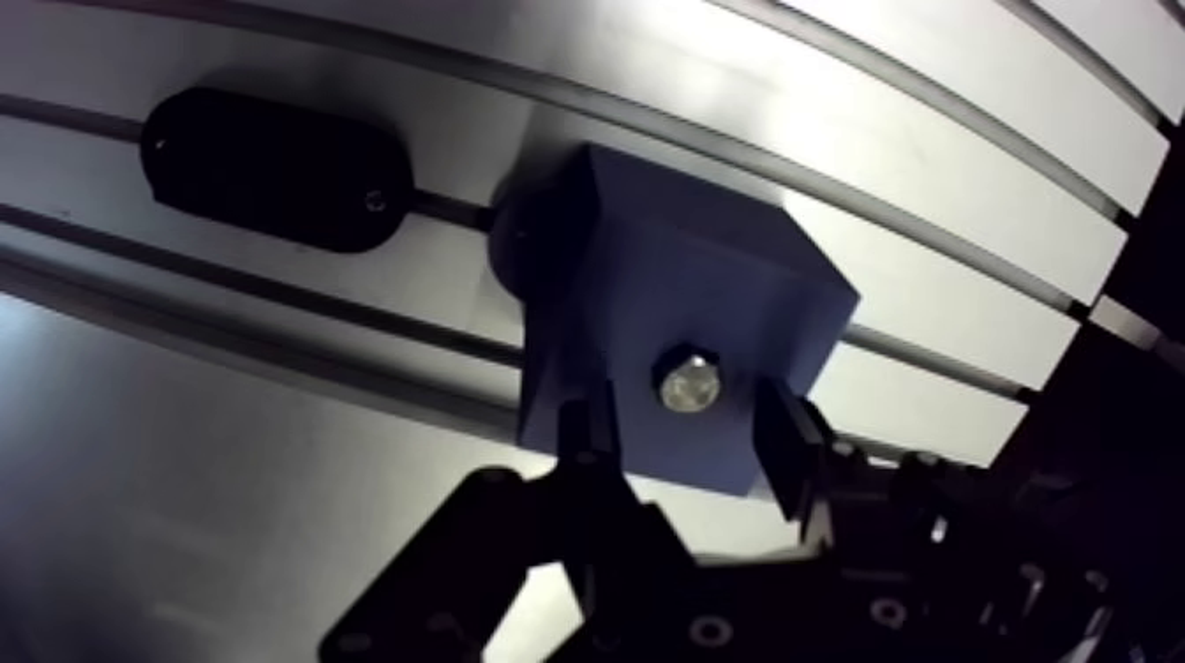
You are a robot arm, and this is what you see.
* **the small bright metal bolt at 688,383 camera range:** 17.7cm
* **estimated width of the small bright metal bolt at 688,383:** 1.7cm
